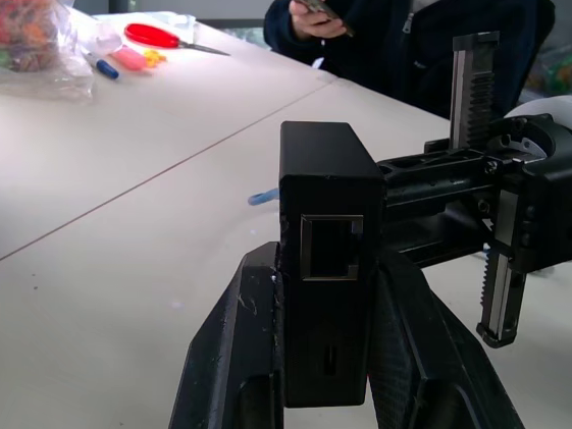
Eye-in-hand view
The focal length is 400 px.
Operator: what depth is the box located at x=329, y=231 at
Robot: 3 inches
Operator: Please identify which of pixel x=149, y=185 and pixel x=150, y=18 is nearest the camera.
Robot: pixel x=149, y=185
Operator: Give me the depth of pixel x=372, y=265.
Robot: 3 inches
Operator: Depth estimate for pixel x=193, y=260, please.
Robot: 10 inches
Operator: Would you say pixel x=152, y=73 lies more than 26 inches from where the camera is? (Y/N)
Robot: N
